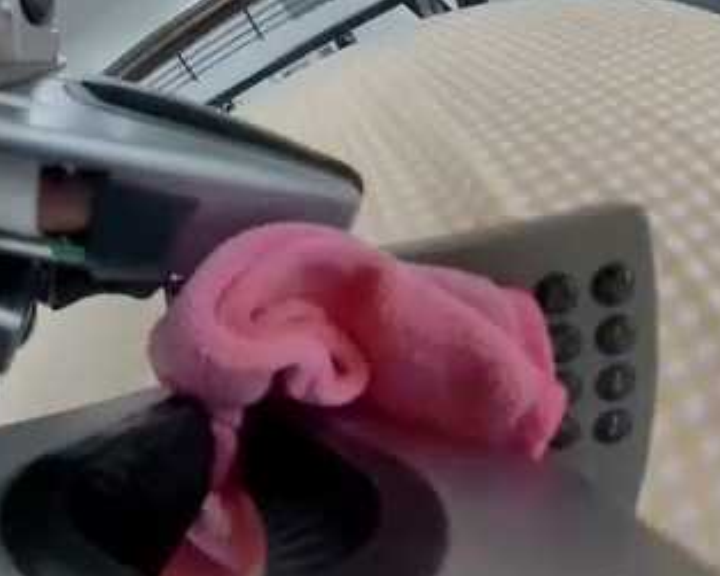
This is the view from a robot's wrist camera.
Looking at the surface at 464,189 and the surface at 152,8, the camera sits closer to the surface at 464,189.
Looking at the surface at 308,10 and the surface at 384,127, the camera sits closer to the surface at 384,127.
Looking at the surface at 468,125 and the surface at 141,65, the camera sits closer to the surface at 468,125.
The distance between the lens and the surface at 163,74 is one hundred ninety inches.
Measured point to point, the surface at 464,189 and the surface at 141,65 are thirty-three inches apart.
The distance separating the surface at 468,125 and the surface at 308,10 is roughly two hundred eighty-two inches.
